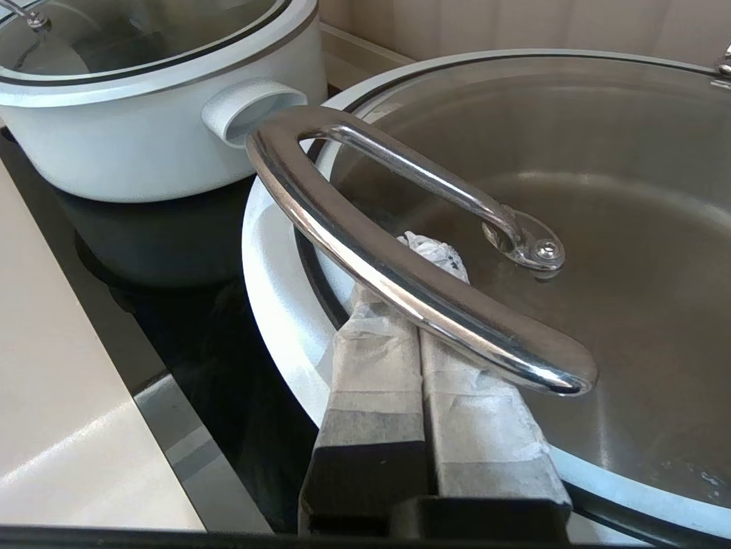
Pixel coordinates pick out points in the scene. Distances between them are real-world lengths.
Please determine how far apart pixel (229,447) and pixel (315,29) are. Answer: Roughly 15.2 inches.
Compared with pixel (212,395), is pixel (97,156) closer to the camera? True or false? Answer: False.
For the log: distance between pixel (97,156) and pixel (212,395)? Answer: Roughly 9.4 inches.
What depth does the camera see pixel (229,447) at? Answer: Roughly 11.3 inches.
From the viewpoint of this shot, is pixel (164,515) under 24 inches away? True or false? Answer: True.
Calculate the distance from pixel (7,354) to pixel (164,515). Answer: Roughly 7.2 inches.
